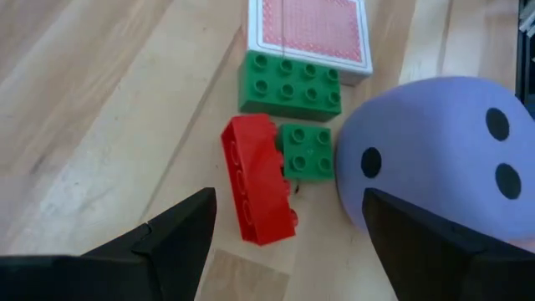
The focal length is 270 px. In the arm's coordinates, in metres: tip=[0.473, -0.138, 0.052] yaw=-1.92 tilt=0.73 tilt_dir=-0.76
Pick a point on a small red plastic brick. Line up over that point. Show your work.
Small red plastic brick: pixel (257, 191)
Going straight down, the gripper lands at: (272, 207)
Gap right in the image ≈ -0.008 m
Gap up in the image ≈ 0.008 m
Image right, in the arm's axes = (cos(yaw), sin(yaw)) = (cos(-1.92), sin(-1.92)) = (-0.342, -0.940)
Image up, in the arm's axes = (-sin(yaw), cos(yaw)) = (0.940, -0.342)
Move = gap right · image right + gap up · image up = -0.008 · (-0.342, -0.940) + 0.008 · (0.940, -0.342) = (0.010, 0.005) m
Target = tip + move = (0.473, -0.138) + (0.010, 0.005) = (0.483, -0.133) m
Length of the move = √(0.010² + 0.005²) = 0.011 m
Lined up already (within 0.02 m)? 0.011 < 0.02, so yes
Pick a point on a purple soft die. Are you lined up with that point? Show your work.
Purple soft die: pixel (442, 146)
Going straight down, the gripper lands at: (272, 207)
Gap right in the image ≈ 0.062 m
Gap up in the image ≈ 0.024 m
Image right, in the arm's axes = (cos(yaw), sin(yaw)) = (cos(-1.92), sin(-1.92)) = (-0.342, -0.940)
Image up, in the arm's axes = (-sin(yaw), cos(yaw)) = (0.940, -0.342)
Move = gap right · image right + gap up · image up = 0.062 · (-0.342, -0.940) + 0.024 · (0.940, -0.342) = (0.001, -0.066) m
Target = tip + move = (0.473, -0.138) + (0.001, -0.066) = (0.474, -0.204) m
Length of the move = √(0.001² + (-0.066)²) = 0.066 m
Lined up (within 0.02 m)? 0.066 ≥ 0.02, so no
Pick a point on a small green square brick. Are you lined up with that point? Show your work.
Small green square brick: pixel (308, 152)
Going straight down, the gripper lands at: (272, 207)
Gap right in the image ≈ 0.026 m
Gap up in the image ≈ 0.034 m
Image right, in the arm's axes = (cos(yaw), sin(yaw)) = (cos(-1.92), sin(-1.92)) = (-0.342, -0.940)
Image up, in the arm's axes = (-sin(yaw), cos(yaw)) = (0.940, -0.342)
Move = gap right · image right + gap up · image up = 0.026 · (-0.342, -0.940) + 0.034 · (0.940, -0.342) = (0.023, -0.036) m
Target = tip + move = (0.473, -0.138) + (0.023, -0.036) = (0.496, -0.174) m
Length of the move = √(0.023² + (-0.036)²) = 0.043 m
Lined up (within 0.02 m)? 0.043 ≥ 0.02, so no
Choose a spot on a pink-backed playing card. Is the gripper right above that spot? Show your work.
Pink-backed playing card: pixel (308, 30)
Going straight down, the gripper lands at: (272, 207)
Gap right in the image ≈ 0.028 m
Gap up in the image ≈ 0.119 m
Image right, in the arm's axes = (cos(yaw), sin(yaw)) = (cos(-1.92), sin(-1.92)) = (-0.342, -0.940)
Image up, in the arm's axes = (-sin(yaw), cos(yaw)) = (0.940, -0.342)
Move = gap right · image right + gap up · image up = 0.028 · (-0.342, -0.940) + 0.119 · (0.940, -0.342) = (0.102, -0.067) m
Target = tip + move = (0.473, -0.138) + (0.102, -0.067) = (0.575, -0.205) m
Length of the move = √(0.102² + (-0.067)²) = 0.122 m
Lined up (within 0.02 m)? 0.122 ≥ 0.02, so no
